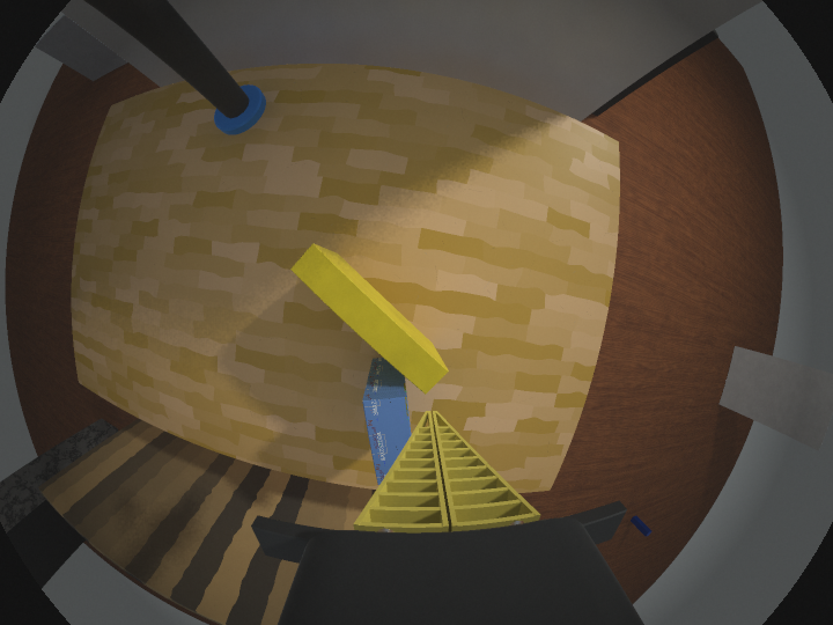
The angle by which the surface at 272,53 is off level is 90°.
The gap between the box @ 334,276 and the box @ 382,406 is 0.8 cm.
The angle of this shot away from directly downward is 8°.
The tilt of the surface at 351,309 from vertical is 90°.
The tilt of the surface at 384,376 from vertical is 0°.
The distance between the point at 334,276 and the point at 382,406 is 12.7 cm.
